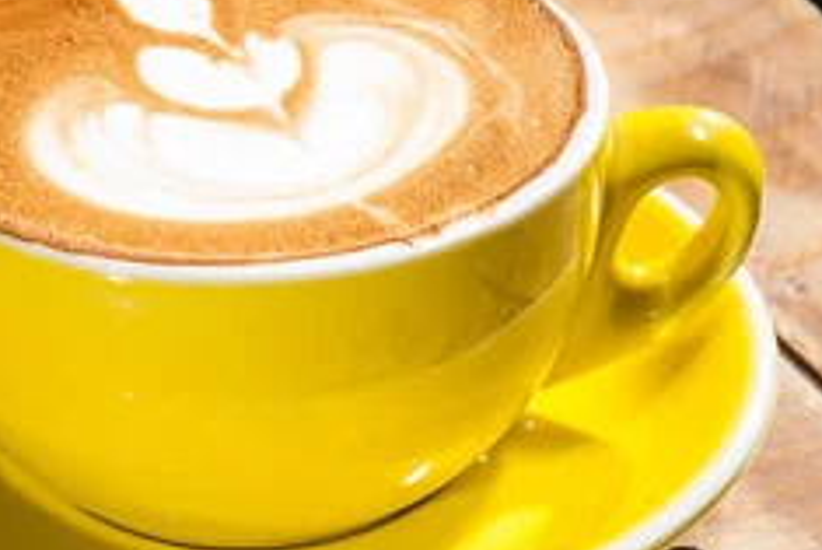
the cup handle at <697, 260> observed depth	21.6 inches
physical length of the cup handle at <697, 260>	1.7 inches
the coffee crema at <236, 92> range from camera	21.3 inches
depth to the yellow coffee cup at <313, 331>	19.8 inches
